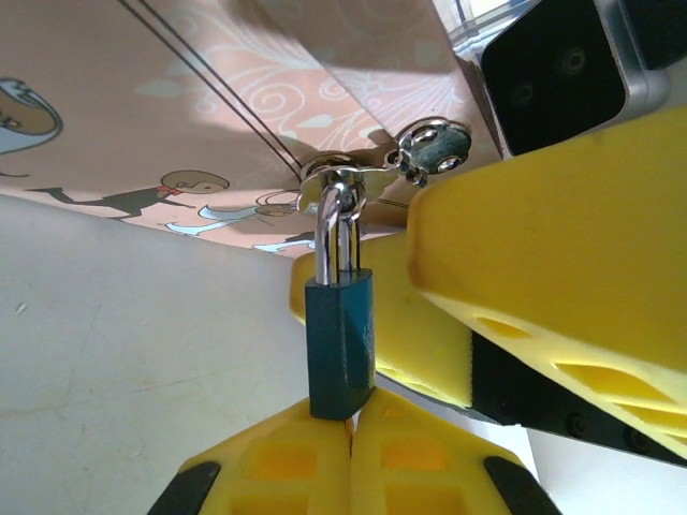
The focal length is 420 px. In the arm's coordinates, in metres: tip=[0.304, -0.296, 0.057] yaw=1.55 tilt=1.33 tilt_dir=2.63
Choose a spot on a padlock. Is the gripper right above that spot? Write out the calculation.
Padlock: pixel (340, 343)
Spot straight below the gripper: (211, 432)
Offset right in the image: about -0.023 m (measured in the arm's xy plane; from this camera angle, the point appears right of the landing spot)
Offset up in the image: about 0.007 m
Image right, in the arm's axes = (cos(yaw), sin(yaw)) = (cos(1.55), sin(1.55)) = (0.021, 1.000)
Image up, in the arm's axes = (-sin(yaw), cos(yaw)) = (-1.000, 0.021)
Move = offset right * image right + offset up * image up = -0.023 * (0.021, 1.000) + 0.007 * (-1.000, 0.021) = (-0.007, -0.023) m
Target = tip + move = (0.304, -0.296) + (-0.007, -0.023) = (0.297, -0.319) m
Distance to move = sqrt((-0.007)^2 + (-0.023)^2) = 0.024 m
Lined up (within 0.02 m)? 0.024 >= 0.02, so no
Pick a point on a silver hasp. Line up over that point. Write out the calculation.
Silver hasp: pixel (341, 177)
Spot straight below the gripper: (211, 432)
Offset right in the image: about -0.036 m (measured in the arm's xy plane; from this camera angle, the point appears right of the landing spot)
Offset up in the image: about 0.033 m
Image right, in the arm's axes = (cos(yaw), sin(yaw)) = (cos(1.55), sin(1.55)) = (0.021, 1.000)
Image up, in the arm's axes = (-sin(yaw), cos(yaw)) = (-1.000, 0.021)
Move = offset right * image right + offset up * image up = -0.036 * (0.021, 1.000) + 0.033 * (-1.000, 0.021) = (-0.034, -0.035) m
Target = tip + move = (0.304, -0.296) + (-0.034, -0.035) = (0.270, -0.331) m
Distance to move = sqrt((-0.034)^2 + (-0.035)^2) = 0.049 m
Lined up before moving (within 0.02 m)? 0.049 >= 0.02, so no
